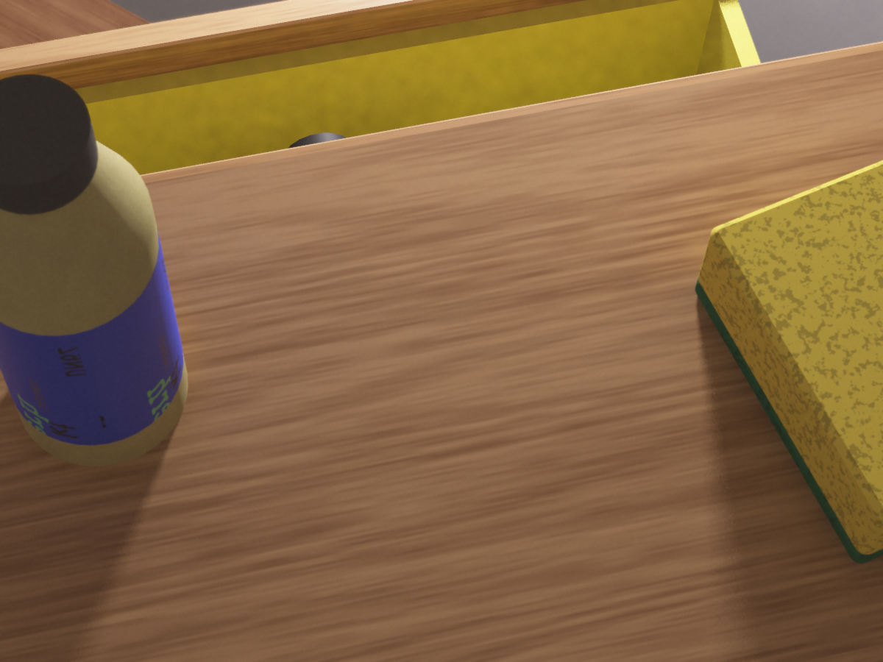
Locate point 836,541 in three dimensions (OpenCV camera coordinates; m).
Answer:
(0.111, 0.059, 0.555)

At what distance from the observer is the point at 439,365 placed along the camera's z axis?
577 mm

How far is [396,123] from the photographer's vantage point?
85.7 centimetres

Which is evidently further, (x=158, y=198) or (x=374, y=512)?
(x=158, y=198)

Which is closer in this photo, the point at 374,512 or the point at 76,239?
the point at 76,239

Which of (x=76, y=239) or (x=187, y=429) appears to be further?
(x=187, y=429)

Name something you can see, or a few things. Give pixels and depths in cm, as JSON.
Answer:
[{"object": "bottle", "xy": [81, 285], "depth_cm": 47.3}]

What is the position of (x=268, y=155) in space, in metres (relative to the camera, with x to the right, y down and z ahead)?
(-0.054, -0.055, 0.624)

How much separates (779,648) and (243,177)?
21.3 centimetres

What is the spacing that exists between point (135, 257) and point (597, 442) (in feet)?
0.510

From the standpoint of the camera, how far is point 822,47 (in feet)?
4.475

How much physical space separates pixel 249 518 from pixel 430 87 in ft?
1.078

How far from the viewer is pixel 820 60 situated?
0.645 m

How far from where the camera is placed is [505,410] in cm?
57.1

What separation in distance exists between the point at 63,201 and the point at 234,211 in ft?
0.483

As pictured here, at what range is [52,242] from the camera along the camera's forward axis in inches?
18.22

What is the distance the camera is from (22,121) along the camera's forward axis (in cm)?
45.0

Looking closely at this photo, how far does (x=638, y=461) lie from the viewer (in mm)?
564
